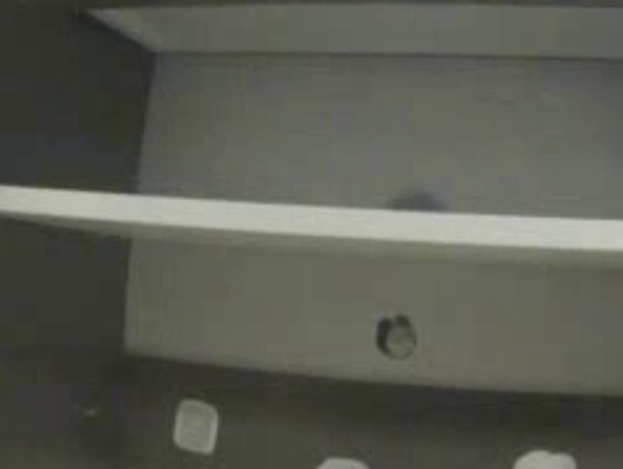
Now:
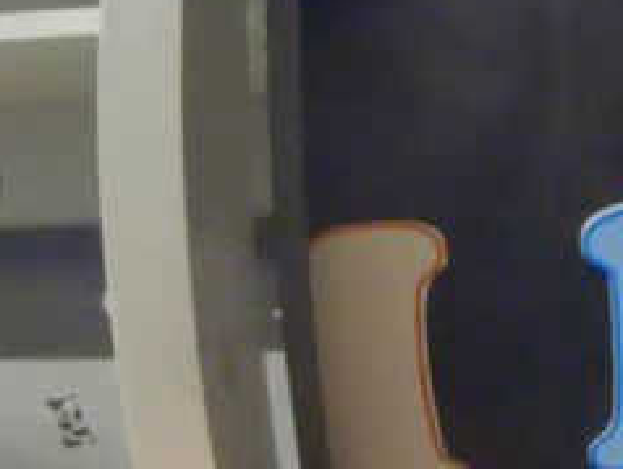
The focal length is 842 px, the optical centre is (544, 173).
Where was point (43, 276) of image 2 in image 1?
[448, 434]
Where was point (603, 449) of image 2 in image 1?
out of view
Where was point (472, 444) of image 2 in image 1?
out of view
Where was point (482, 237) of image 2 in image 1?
out of view
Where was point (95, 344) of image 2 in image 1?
out of view
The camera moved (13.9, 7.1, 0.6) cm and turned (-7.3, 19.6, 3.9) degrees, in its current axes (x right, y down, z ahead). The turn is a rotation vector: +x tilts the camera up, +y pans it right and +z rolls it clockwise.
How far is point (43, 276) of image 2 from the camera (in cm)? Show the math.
Match in image 1: (448, 434)
Lens distortion: too large to triangulate
Depth ≈ 60.5 cm
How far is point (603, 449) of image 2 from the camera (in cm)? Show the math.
Match in image 1: out of view, so can't triangulate
Depth ≈ 76.0 cm
